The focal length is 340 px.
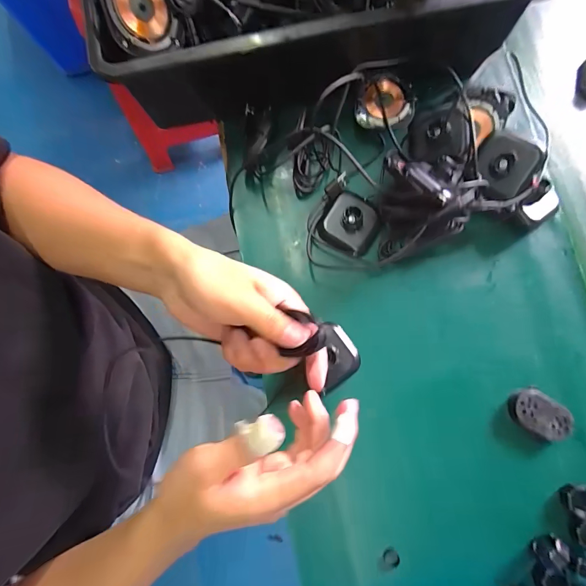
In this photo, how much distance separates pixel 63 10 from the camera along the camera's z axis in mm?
1078

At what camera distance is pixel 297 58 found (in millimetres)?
312

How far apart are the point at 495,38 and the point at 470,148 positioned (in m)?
0.095

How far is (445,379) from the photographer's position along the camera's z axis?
0.325 m

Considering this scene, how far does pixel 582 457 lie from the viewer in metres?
0.282

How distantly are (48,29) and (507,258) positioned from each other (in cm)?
149.3

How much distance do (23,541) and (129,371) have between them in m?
0.152

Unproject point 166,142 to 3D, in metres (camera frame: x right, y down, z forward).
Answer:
(-0.405, -0.485, 1.161)

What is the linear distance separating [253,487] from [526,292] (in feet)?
1.027

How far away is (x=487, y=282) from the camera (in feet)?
1.093

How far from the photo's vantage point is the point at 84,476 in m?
0.316

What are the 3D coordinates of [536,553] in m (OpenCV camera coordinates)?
(0.217, 0.231, 0.268)

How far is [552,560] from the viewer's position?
25.5 centimetres

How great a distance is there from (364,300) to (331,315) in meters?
0.038

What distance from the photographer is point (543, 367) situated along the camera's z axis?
30.5cm

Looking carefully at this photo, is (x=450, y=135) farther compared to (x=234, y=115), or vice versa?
(x=234, y=115)

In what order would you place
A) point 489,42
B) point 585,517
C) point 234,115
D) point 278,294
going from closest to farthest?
1. point 278,294
2. point 585,517
3. point 489,42
4. point 234,115

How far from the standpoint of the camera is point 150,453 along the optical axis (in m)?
0.388

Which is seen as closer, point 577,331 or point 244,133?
point 577,331

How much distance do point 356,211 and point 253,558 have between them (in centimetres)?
103.8

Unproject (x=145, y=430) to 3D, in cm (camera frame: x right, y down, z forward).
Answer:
(-16.4, 15.9, 38.3)

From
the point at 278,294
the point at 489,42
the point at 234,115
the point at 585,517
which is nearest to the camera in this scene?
the point at 278,294
